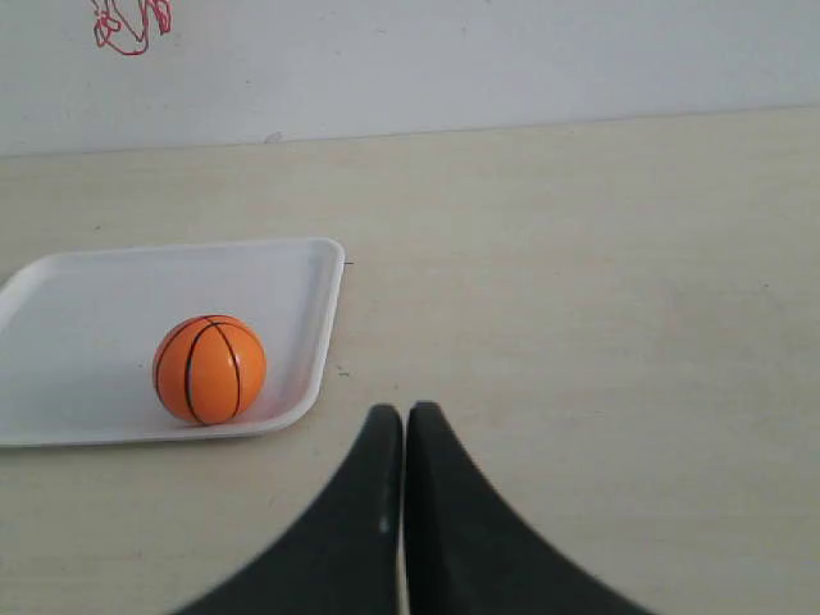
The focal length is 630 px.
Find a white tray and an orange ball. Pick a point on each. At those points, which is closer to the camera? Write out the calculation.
White tray: at (86, 317), depth ~ 46.4 cm
Orange ball: at (209, 359), depth ~ 32.8 cm
Compare the depths: 32.8 < 46.4
Closer: orange ball
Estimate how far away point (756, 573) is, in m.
0.267
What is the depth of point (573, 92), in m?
0.650
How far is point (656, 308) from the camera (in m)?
0.412
